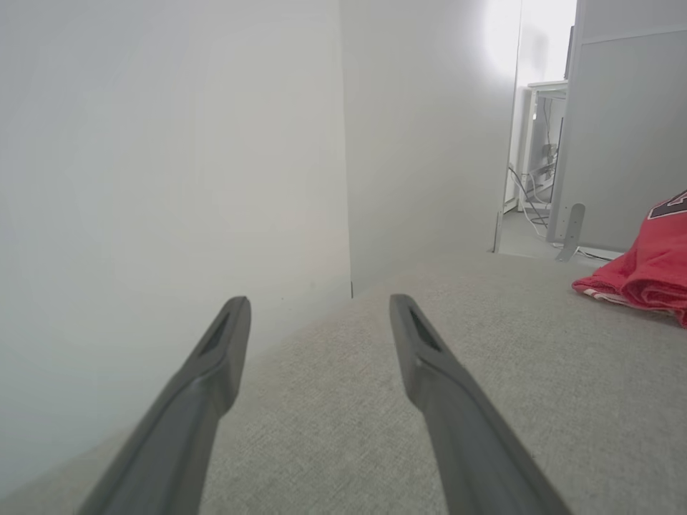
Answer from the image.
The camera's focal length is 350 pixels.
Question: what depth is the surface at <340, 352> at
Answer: Around 291 mm

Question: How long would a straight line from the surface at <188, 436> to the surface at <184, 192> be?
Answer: Around 356 mm

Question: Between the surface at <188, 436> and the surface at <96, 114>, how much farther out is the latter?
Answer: Around 230 mm

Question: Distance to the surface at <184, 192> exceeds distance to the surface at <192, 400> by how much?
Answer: Around 303 mm

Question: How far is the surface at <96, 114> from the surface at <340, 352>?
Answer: Around 301 mm

